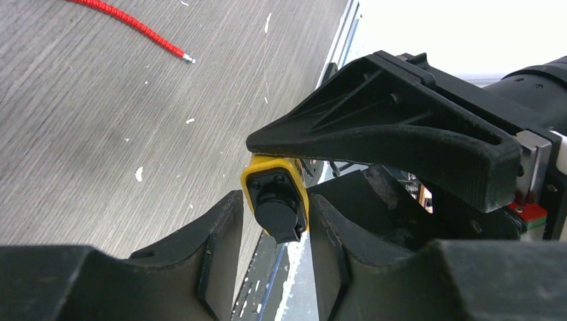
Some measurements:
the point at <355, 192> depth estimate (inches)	7
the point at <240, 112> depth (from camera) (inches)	13
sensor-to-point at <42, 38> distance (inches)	6
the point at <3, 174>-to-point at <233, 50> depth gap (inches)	6
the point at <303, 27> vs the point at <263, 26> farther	point at <303, 27>
